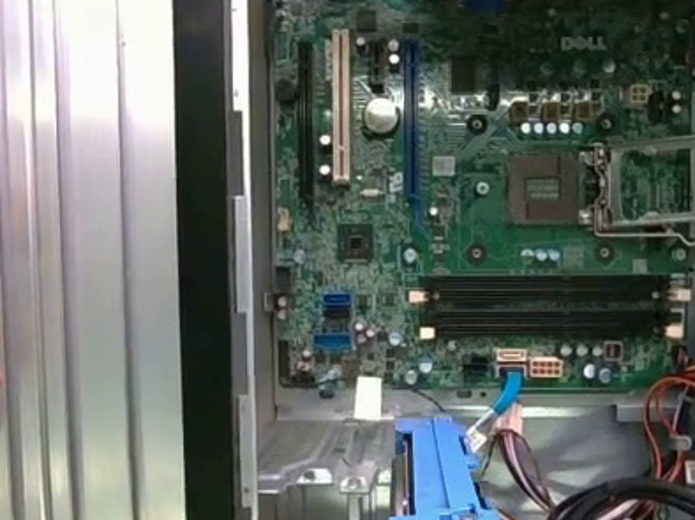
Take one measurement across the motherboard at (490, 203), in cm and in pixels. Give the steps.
Real size ~ 21.9 cm
Endpoints: (490, 387), (492, 13)
Apparent size = sqrt((492 - 490)**2 + (387 - 13)**2) = 374 px
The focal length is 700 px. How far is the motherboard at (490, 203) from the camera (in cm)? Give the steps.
Depth = focal length * real size / apparent size = 700 * 21.9 / 374 = 41.0 cm
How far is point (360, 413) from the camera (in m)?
0.36
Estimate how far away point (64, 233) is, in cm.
44.0
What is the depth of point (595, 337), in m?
0.41
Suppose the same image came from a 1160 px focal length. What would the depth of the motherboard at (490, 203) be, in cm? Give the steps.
Depth = focal length * real size / apparent size = 1160 * 21.9 / 374 = 67.9 cm
